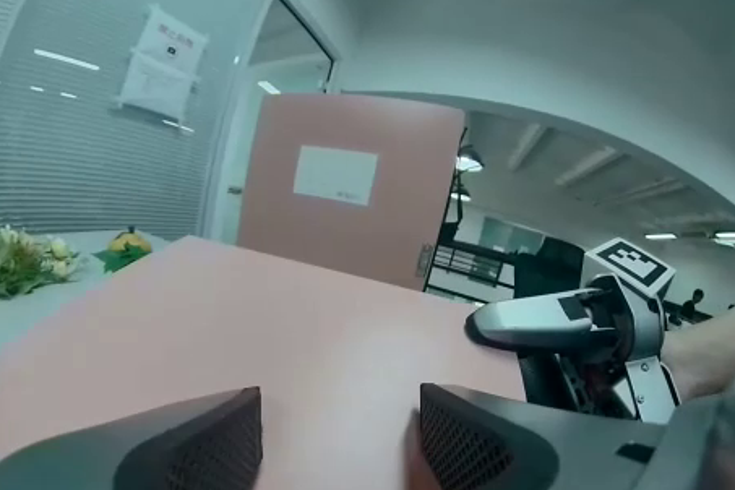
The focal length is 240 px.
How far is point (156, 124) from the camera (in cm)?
86.4
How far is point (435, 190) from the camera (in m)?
0.232
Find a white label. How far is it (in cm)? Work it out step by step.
Location: (325, 174)
Edge pixels: (331, 198), (340, 150)
Apparent span = √((340 − 331)² + (198 − 150)²) = 49 px
Actual span ≈ 5.4 cm
Depth = focal length × actual span ÷ apparent span = 240 × 5.4 ÷ 49 = 26.4 cm
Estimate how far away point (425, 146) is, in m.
0.227
